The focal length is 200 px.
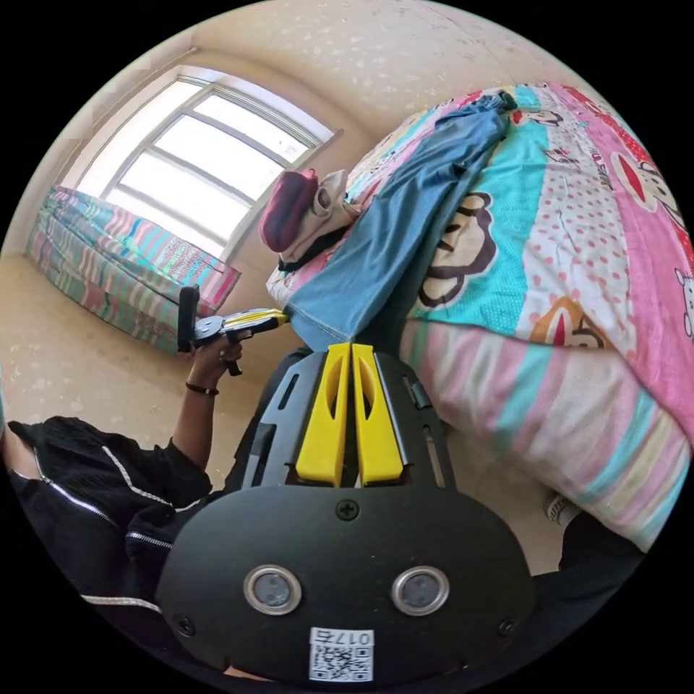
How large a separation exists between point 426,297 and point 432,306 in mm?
16

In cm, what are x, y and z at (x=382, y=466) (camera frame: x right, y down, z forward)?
(1.2, 3.7, 6.0)

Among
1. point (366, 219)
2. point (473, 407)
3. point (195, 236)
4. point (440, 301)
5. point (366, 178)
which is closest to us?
point (473, 407)

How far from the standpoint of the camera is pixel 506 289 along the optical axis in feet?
0.450

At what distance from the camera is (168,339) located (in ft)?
3.283

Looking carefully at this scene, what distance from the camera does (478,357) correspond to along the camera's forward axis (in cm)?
14.1

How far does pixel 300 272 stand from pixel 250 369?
1.077 m

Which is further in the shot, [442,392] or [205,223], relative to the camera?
[205,223]

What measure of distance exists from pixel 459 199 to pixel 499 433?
0.301 meters

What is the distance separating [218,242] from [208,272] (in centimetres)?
38.5

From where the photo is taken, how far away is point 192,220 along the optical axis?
1.023 m

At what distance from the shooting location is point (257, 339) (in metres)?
1.374

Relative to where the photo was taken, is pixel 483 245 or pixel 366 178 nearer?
pixel 483 245

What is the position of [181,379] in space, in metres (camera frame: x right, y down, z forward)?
(-1.015, 0.155, 0.993)

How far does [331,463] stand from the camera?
61 mm

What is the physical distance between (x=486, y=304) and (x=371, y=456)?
160 millimetres

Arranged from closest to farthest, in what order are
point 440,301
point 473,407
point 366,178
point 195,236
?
point 473,407
point 440,301
point 366,178
point 195,236

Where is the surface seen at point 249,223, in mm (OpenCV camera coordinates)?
(-655, -882, 1116)

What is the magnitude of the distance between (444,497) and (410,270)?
0.237 metres

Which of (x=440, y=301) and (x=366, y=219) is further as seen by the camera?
(x=366, y=219)

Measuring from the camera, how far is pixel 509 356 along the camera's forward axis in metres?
0.120

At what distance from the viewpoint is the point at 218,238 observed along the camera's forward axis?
1.189m

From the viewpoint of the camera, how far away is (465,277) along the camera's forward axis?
0.575 ft
